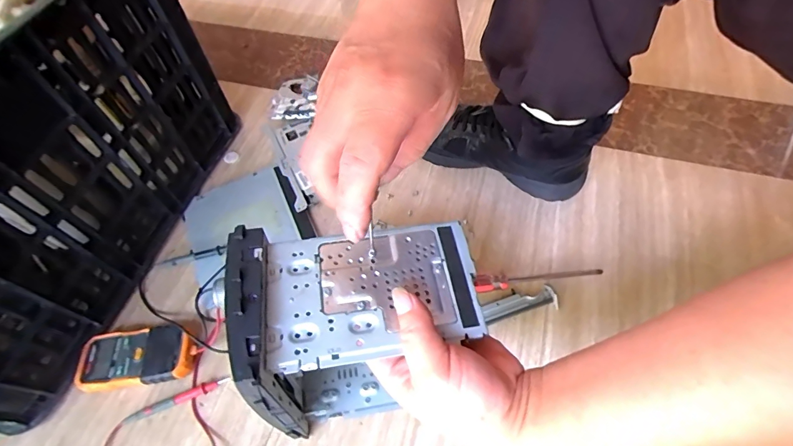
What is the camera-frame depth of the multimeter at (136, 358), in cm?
45.3
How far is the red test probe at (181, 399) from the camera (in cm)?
43.7
